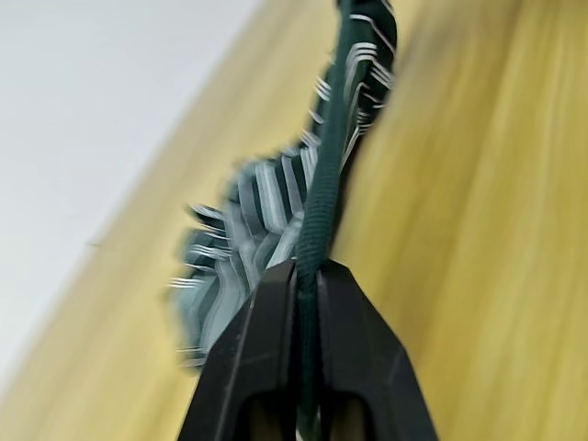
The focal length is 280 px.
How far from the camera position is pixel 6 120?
507 millimetres

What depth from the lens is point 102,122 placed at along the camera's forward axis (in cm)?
61.6

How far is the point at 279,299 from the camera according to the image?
0.068 metres

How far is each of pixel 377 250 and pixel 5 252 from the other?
71.2cm

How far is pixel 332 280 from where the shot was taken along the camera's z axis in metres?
0.074

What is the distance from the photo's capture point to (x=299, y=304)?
73 millimetres

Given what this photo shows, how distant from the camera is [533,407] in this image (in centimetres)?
12.3

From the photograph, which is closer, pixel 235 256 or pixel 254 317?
pixel 254 317

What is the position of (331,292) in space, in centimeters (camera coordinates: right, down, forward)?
(0.8, 1.3, 7.0)

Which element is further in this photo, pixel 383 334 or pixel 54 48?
pixel 54 48

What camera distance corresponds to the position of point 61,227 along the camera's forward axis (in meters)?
0.595

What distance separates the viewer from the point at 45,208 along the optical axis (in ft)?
1.875

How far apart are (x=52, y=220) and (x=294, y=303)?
73.0 cm

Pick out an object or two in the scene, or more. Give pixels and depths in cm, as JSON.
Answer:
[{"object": "pinched green hem", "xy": [311, 277], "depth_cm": 7.9}]

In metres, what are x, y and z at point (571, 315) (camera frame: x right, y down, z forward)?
(0.129, 0.036, 0.130)

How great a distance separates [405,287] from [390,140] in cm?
13.9

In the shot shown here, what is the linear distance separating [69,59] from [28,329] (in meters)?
0.565

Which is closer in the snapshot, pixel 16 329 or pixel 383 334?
pixel 383 334
